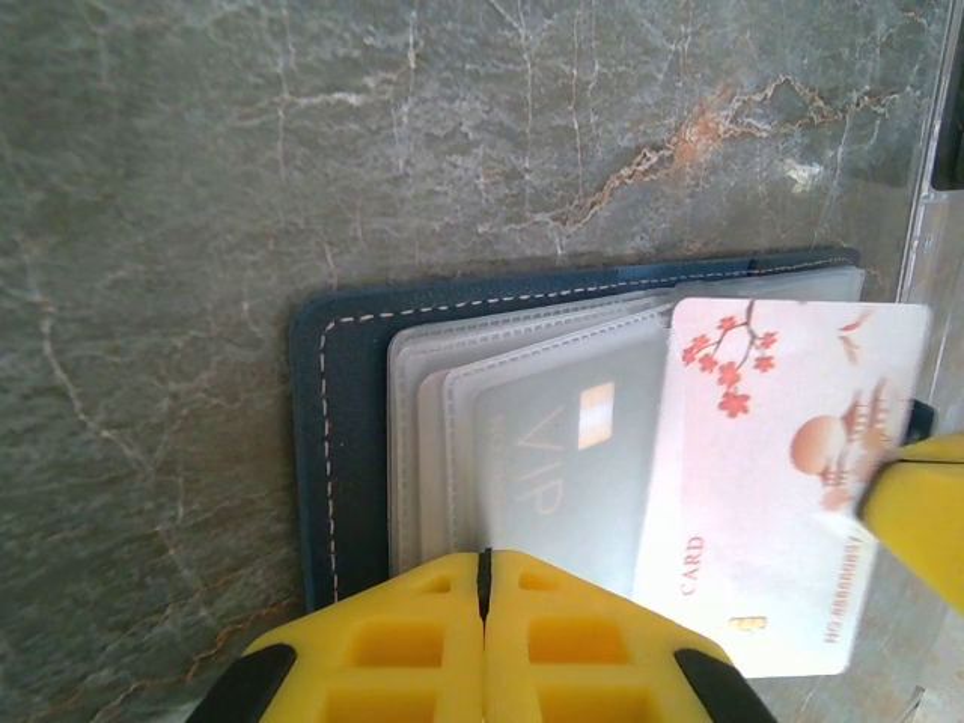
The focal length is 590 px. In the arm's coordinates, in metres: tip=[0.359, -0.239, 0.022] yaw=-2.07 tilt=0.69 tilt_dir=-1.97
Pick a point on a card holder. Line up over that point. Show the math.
Card holder: at (347, 437)
Spot straight below the gripper: (441, 546)
Error right in the image ≈ -0.017 m
Error up in the image ≈ 0.028 m
Image right, in the arm's axes = (cos(yaw), sin(yaw)) = (cos(-2.07), sin(-2.07)) = (-0.479, -0.878)
Image up, in the arm's axes = (-sin(yaw), cos(yaw)) = (0.878, -0.479)
Move = error right * image right + error up * image up = -0.017 * (-0.479, -0.878) + 0.028 * (0.878, -0.479) = (0.033, 0.002) m
Target = tip + move = (0.359, -0.239) + (0.033, 0.002) = (0.392, -0.237) m
Distance to move = sqrt(0.033^2 + 0.002^2) = 0.033 m
Lined up to begin with (within 0.02 m)? 0.033 >= 0.02, so no
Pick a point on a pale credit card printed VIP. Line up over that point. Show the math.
Pale credit card printed VIP: at (558, 452)
Spot straight below the gripper: (441, 546)
Error right in the image ≈ 0.017 m
Error up in the image ≈ 0.016 m
Image right, in the arm's axes = (cos(yaw), sin(yaw)) = (cos(-2.07), sin(-2.07)) = (-0.479, -0.878)
Image up, in the arm's axes = (-sin(yaw), cos(yaw)) = (0.878, -0.479)
Move = error right * image right + error up * image up = 0.017 * (-0.479, -0.878) + 0.016 * (0.878, -0.479) = (0.006, -0.023) m
Target = tip + move = (0.359, -0.239) + (0.006, -0.023) = (0.365, -0.262) m
Distance to move = sqrt(0.006^2 + (-0.023)^2) = 0.024 m
Lined up to begin with (within 0.02 m)? 0.024 >= 0.02, so no
